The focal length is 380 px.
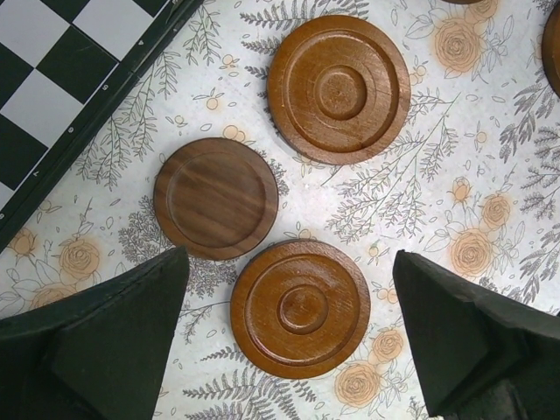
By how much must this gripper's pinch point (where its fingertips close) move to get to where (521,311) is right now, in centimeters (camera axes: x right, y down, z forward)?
(5.1, 0.3, -6.5)

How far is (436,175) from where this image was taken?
0.30 m

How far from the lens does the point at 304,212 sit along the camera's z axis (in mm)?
293

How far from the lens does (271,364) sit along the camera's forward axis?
28.8cm

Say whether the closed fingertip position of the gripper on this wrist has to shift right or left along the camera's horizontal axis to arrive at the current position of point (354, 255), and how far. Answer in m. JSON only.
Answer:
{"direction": "right", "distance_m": 0.056}

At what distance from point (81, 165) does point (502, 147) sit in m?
0.33

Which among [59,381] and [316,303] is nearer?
[59,381]

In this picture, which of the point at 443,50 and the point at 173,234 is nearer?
the point at 173,234

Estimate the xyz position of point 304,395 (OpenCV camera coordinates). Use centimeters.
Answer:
(2.1, 15.2, 30.5)

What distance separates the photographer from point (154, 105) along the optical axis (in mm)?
274

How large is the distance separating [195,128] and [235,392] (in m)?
0.21

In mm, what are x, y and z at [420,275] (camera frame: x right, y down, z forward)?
(45, 21, 119)

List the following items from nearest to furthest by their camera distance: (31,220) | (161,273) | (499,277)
(161,273), (31,220), (499,277)

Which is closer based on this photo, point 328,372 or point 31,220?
point 31,220

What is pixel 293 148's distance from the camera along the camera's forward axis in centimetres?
28.5

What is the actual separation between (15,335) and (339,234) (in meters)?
0.25

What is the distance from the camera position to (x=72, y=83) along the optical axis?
0.25m

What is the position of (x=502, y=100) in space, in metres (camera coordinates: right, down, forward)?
(0.187, -0.092, 0.307)

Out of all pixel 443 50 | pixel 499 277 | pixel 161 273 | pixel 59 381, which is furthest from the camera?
pixel 499 277

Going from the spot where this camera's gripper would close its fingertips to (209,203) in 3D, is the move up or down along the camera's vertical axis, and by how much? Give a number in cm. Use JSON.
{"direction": "up", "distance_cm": 2.5}

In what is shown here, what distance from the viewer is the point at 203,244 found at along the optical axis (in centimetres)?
27.9

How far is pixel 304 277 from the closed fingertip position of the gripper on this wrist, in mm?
145

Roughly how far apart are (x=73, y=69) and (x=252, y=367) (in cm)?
24.7

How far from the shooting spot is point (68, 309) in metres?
0.09

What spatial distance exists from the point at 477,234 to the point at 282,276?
6.76 inches

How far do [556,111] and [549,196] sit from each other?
0.242ft

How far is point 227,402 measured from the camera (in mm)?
297
